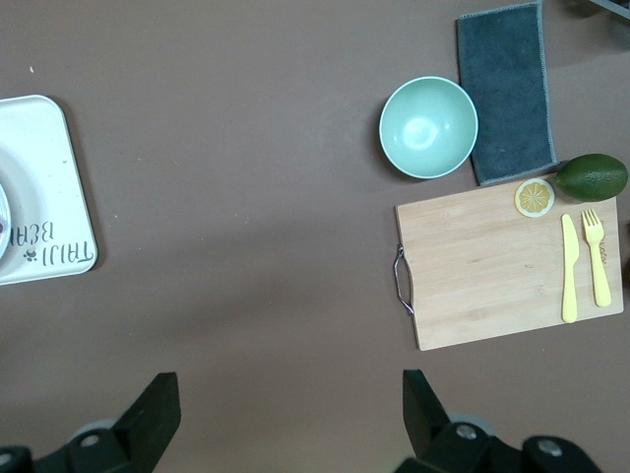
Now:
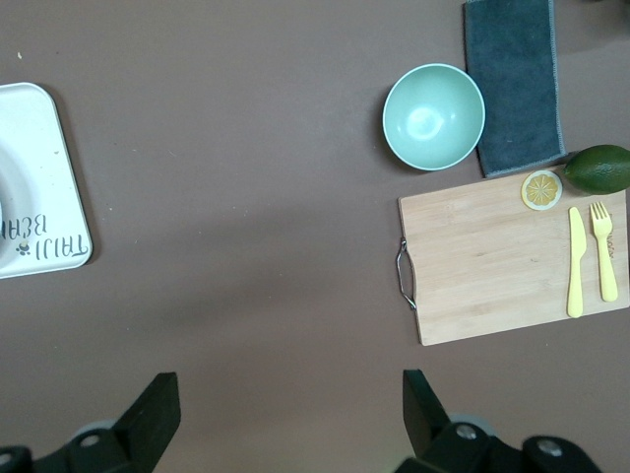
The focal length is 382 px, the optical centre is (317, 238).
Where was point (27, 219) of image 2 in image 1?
[34, 226]
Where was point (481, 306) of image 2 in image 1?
[478, 312]
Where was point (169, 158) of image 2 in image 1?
[173, 167]
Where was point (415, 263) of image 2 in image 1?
[412, 269]
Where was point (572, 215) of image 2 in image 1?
[564, 222]
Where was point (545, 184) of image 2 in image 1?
[538, 192]
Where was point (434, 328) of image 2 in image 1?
[431, 333]
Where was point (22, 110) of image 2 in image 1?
[32, 121]
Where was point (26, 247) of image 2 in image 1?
[33, 254]
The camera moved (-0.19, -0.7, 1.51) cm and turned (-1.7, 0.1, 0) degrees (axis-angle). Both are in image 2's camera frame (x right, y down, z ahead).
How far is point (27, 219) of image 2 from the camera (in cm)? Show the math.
In image 1: (34, 226)
Lens distortion: small
Corrected for the turn = (34, 226) rotated by (1.7, -0.1, 0) degrees = (33, 215)
Shift in x = 33 - 27 = 6 px, too small to triangulate
Estimated depth: about 56.2 cm
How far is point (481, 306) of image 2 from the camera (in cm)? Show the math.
In image 1: (478, 312)
Lens distortion: small
Corrected for the turn = (478, 312) rotated by (1.7, -0.1, 0) degrees = (476, 300)
Shift in y = 300 - 306 = -6 px, too small to triangulate
Estimated depth: about 58.3 cm
